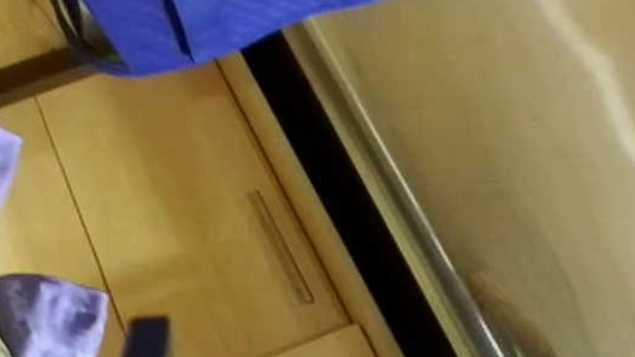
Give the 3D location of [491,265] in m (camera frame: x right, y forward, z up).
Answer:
(0.226, 1.170, -0.115)

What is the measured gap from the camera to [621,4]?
1416 mm

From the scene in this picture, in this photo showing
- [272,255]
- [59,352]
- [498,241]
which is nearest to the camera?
[59,352]

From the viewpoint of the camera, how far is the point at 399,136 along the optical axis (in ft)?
4.203

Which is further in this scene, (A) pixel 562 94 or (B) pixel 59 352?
(A) pixel 562 94

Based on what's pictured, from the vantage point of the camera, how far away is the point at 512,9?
55.61 inches

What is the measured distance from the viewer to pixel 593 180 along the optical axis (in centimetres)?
124.1

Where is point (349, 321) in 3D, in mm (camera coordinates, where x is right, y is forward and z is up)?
(45, 1252, -205)

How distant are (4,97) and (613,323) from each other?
1021 millimetres

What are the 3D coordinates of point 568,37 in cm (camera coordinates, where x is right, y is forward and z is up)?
(37.1, 137.9, 20.7)

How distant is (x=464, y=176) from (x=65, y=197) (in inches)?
24.19

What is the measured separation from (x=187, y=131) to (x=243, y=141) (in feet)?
0.313

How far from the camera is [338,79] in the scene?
1.337 metres

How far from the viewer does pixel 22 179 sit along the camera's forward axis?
1.386 m

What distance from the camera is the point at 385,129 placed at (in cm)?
128.9

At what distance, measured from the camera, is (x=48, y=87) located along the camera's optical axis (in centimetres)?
149.6

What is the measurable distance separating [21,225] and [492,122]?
72.6 cm

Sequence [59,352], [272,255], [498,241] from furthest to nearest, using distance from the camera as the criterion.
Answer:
[272,255] → [498,241] → [59,352]

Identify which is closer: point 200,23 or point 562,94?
point 200,23

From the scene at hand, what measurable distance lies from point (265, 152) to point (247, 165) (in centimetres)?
3.6

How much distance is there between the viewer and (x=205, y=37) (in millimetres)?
642

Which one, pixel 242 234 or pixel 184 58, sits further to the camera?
pixel 242 234

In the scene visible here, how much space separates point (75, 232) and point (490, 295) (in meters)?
0.629
